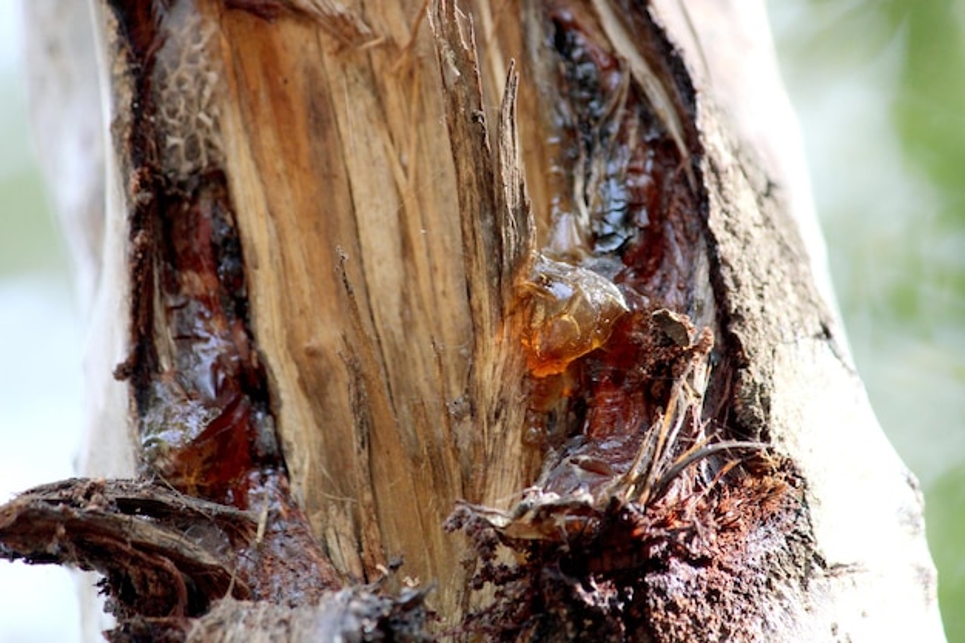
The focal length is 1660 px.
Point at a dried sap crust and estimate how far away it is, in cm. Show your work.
Pixel: (564, 313)
Edge pixels: (537, 377), (586, 269)
Size in the image = √((586 − 537)² + (377 − 269)²) = 119 px
True size ≈ 2.1 cm
Depth = focal length × true size / size in the image = 1660 × 2.1 / 119 = 29.3 cm
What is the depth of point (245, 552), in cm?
29.1
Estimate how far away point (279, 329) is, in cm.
32.3
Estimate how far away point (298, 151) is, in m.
0.330
